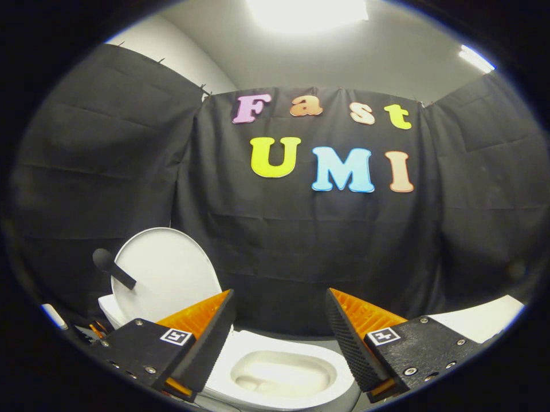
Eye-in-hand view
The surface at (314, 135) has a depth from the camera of 1159 mm.
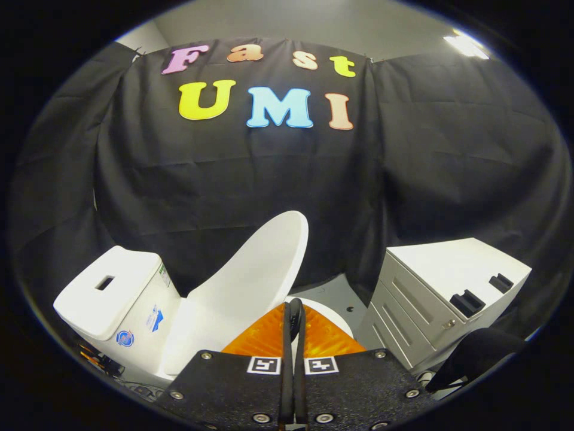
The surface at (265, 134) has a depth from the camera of 969 mm.
